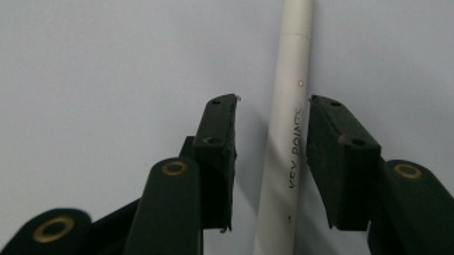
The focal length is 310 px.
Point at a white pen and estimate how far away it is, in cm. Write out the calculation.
Pixel: (278, 205)
Opposite edges: (271, 121), (301, 124)
Size in the image = sqrt((301 - 271)^2 + (124 - 121)^2) = 30 px
Actual size ≈ 1.1 cm
Distance = focal length * actual size / size in the image = 310 * 1.1 / 30 = 11.4 cm
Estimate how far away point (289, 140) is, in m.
0.111
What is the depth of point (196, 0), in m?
0.145
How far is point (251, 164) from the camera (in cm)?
11.8
